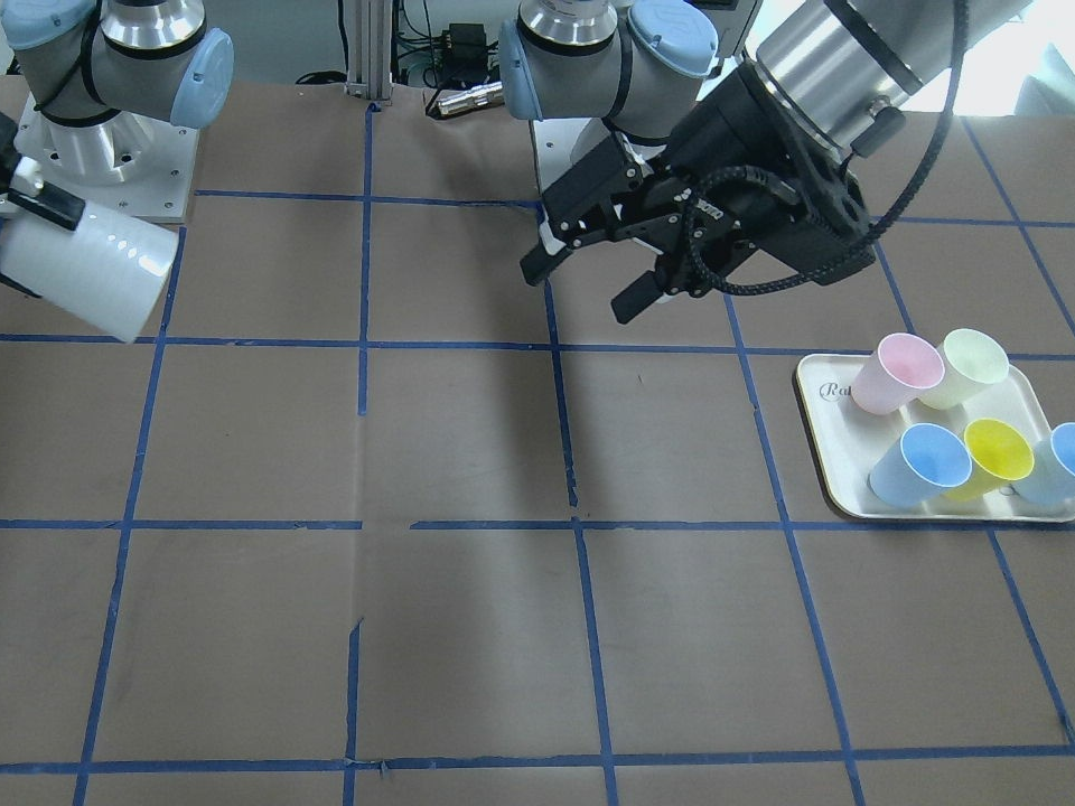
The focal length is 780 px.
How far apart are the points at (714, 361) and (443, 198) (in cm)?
42.7
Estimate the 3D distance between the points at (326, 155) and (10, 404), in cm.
54.4
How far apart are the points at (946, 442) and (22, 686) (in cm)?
98.8
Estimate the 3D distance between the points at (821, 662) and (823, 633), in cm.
3.2
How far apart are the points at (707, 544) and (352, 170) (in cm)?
68.6
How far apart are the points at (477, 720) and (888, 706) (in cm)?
41.4
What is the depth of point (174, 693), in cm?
75.7
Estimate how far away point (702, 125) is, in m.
0.428
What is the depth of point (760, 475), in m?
0.903
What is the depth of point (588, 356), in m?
0.979
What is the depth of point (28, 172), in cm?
42.2
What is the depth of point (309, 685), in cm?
76.7
